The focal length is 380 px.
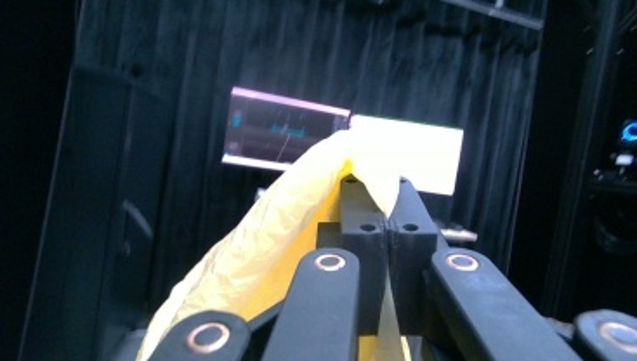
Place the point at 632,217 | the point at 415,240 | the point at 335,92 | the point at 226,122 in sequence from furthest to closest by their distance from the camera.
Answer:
the point at 335,92
the point at 226,122
the point at 632,217
the point at 415,240

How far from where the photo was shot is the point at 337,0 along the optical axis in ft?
6.85

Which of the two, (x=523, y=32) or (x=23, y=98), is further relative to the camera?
(x=523, y=32)

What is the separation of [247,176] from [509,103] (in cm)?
172.6

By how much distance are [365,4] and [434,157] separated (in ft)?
3.12

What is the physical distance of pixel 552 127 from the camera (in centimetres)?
141.6

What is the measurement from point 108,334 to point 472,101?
2258 millimetres

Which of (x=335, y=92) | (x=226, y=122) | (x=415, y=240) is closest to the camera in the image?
(x=415, y=240)

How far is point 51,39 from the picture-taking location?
1.05 metres

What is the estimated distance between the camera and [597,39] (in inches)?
54.45

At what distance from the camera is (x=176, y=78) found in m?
1.96

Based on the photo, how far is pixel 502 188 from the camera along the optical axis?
2435 millimetres

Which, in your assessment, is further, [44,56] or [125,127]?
[125,127]

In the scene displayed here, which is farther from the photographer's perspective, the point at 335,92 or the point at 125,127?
the point at 335,92

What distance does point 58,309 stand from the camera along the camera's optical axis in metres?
1.26

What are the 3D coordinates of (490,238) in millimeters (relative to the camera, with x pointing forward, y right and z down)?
(2444, 1144, 387)

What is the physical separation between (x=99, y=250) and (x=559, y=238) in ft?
5.53

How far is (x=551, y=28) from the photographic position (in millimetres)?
1370

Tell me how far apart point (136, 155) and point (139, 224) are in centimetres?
25.8

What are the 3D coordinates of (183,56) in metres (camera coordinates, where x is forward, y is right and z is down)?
(1.956, -0.687, -0.633)

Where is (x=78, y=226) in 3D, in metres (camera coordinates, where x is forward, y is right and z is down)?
(1.275, -0.789, 0.152)

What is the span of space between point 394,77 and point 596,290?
1458 millimetres

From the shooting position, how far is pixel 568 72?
1404 millimetres
